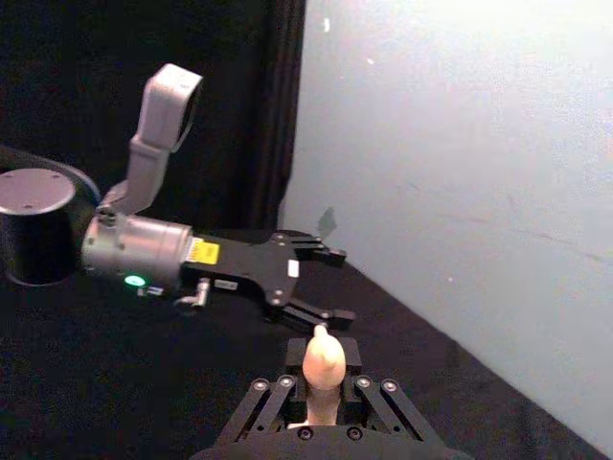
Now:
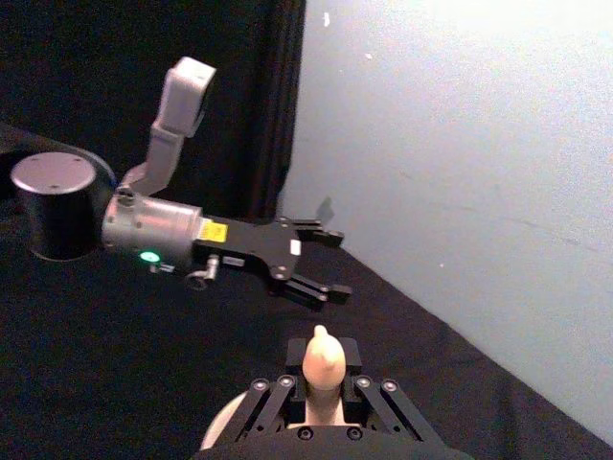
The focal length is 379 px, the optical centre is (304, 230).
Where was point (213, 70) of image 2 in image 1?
[199, 78]
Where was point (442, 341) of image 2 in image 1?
[453, 361]
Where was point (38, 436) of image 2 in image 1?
out of view
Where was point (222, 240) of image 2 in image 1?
[214, 261]
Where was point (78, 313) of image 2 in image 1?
[64, 337]
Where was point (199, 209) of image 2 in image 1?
[189, 228]
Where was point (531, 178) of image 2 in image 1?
[545, 188]
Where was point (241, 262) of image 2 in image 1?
[235, 285]
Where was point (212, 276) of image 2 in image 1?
[202, 302]
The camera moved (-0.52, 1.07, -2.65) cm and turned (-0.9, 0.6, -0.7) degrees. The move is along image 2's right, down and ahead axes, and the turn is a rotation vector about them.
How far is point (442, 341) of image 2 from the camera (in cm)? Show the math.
In image 1: (453, 361)
Lens distortion: small
Corrected for the turn = (453, 361) rotated by (0.9, -0.6, 0.7) degrees = (446, 356)
Parallax in y = 356 − 341 = 15 px
Pixels from centre = 356 − 230 = 126 px
Depth = (focal length × move down − pixels from centre × move ahead) / parallax = (379 × 1.07 − 126 × (-2.65)) / 15 = (405.53 − (-333.9)) / 15 = 739.43 / 15 = 49.3 cm
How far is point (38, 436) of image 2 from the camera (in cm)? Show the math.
In image 1: out of view, so can't triangulate
Estimated depth ≈ 28.2 cm
